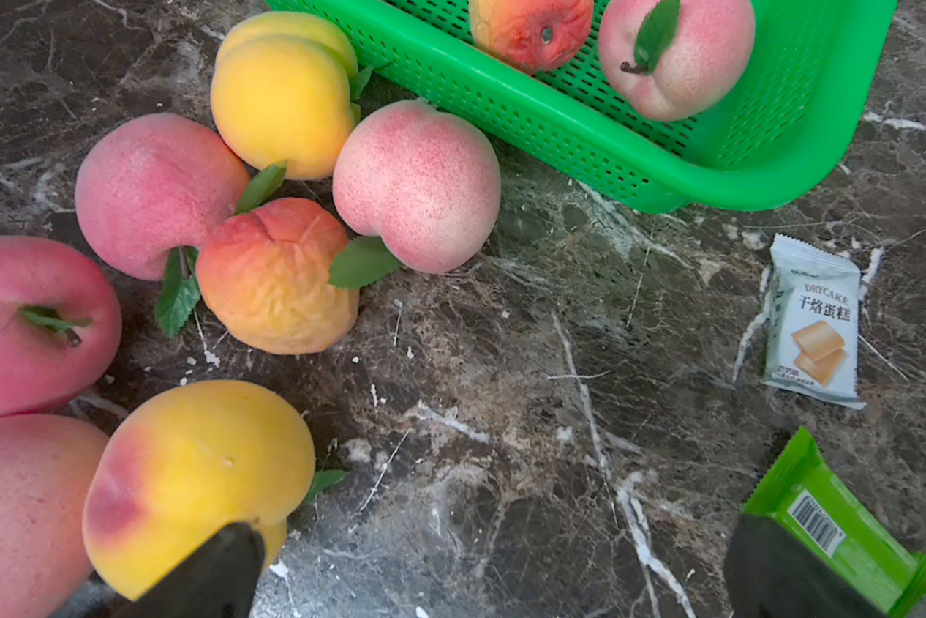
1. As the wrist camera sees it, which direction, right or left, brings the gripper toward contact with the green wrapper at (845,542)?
Right
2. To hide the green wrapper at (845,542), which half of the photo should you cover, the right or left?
Right
